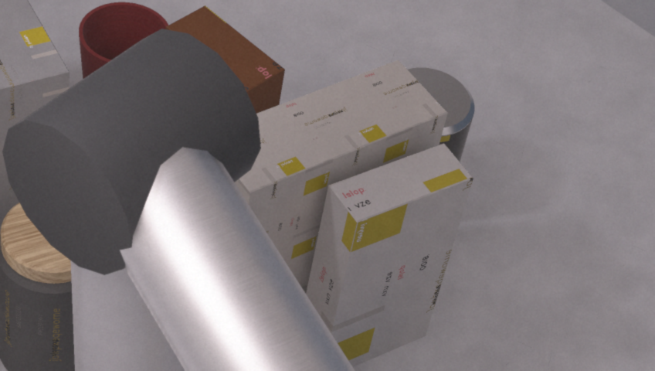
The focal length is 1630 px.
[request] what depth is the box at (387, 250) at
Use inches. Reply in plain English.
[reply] Seen from the camera, the box at (387, 250) lies at a depth of 43.6 inches.
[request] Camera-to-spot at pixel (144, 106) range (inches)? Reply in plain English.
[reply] Along the camera's viewing axis, the spot at pixel (144, 106) is 31.1 inches out.
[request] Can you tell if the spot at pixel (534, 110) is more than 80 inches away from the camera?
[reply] no
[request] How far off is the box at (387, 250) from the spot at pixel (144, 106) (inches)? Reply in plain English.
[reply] The estimated distance from the box at (387, 250) to the spot at pixel (144, 106) is 13.9 inches.
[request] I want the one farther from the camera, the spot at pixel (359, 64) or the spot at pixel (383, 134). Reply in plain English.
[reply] Ranking the spot at pixel (359, 64) and the spot at pixel (383, 134) by depth, the farther comes out as the spot at pixel (359, 64).
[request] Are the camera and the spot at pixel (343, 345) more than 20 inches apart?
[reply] yes
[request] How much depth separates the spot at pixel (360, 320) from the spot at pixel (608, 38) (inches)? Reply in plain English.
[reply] The difference in camera distance, the spot at pixel (608, 38) minus the spot at pixel (360, 320), is 13.3 inches.
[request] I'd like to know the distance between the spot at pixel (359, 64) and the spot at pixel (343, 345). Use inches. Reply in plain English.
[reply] Going straight from the spot at pixel (359, 64) to the spot at pixel (343, 345) covers 13.3 inches.
